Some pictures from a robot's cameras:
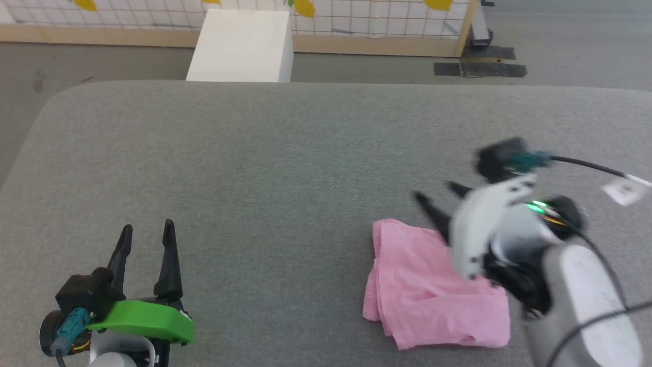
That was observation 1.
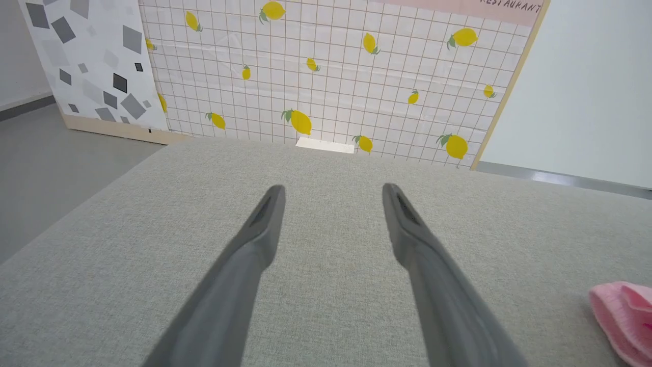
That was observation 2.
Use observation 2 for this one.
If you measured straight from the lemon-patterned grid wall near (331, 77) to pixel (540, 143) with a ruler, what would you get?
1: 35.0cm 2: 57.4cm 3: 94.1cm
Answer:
3
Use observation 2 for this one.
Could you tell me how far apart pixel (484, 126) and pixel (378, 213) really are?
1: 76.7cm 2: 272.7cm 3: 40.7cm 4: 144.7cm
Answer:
1
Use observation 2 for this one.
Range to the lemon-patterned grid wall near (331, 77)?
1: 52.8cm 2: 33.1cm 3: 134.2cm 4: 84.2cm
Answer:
4
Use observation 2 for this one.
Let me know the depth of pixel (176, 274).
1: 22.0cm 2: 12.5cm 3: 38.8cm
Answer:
1
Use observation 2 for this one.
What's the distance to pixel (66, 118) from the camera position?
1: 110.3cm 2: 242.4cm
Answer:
1
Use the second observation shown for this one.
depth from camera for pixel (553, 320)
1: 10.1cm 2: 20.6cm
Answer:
2
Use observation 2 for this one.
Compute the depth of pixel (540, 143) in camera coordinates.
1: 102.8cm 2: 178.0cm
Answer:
1
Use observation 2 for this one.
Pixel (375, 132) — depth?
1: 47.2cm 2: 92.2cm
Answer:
2
